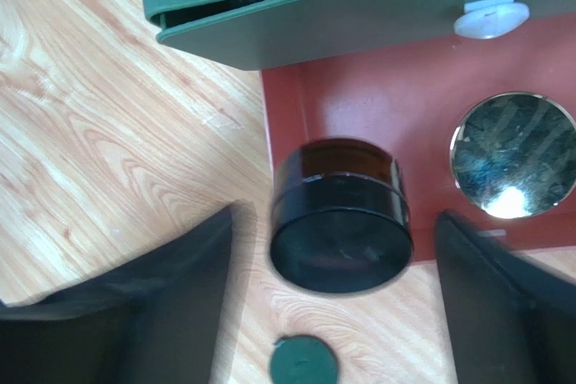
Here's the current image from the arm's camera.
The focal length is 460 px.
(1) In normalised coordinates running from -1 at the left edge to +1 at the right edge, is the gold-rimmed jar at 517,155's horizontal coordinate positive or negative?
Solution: Positive
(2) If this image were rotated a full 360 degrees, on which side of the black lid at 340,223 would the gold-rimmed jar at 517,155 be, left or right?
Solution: Right
